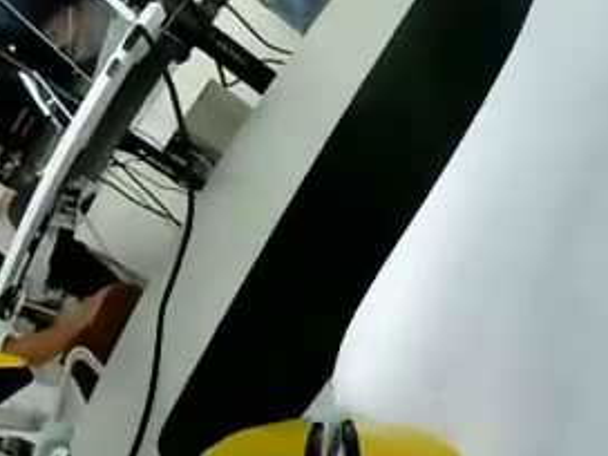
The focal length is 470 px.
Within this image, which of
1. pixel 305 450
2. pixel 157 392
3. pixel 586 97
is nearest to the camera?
pixel 305 450

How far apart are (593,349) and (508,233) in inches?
1.80

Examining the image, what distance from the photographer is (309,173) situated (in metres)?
0.253

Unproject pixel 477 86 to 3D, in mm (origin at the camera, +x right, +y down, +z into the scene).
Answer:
(69, -56, 173)

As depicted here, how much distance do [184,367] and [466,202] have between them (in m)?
0.179

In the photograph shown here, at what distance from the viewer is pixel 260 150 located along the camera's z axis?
0.347 metres

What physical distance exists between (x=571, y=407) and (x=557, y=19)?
0.471ft

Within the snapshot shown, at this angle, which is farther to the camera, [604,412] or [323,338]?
[323,338]

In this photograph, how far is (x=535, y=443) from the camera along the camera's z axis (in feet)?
0.271

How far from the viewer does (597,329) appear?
0.278 ft

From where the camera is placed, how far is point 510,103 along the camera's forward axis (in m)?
0.150

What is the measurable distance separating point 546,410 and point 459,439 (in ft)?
0.075

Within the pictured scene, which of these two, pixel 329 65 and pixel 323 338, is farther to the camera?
pixel 329 65

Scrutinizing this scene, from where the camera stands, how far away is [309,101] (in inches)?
12.66

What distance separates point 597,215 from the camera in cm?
9.9

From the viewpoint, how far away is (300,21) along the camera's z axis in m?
3.491

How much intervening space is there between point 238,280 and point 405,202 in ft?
0.378

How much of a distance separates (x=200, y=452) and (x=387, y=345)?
0.353 ft

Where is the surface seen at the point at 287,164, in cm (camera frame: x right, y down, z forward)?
(-1.0, -3.9, 28.7)

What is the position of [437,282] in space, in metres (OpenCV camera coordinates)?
(0.039, 0.016, 0.135)

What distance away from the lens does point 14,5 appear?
475 mm

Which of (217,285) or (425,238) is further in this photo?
(217,285)

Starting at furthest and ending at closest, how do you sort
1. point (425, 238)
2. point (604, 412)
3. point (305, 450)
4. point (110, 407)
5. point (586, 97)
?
point (110, 407) → point (425, 238) → point (586, 97) → point (305, 450) → point (604, 412)
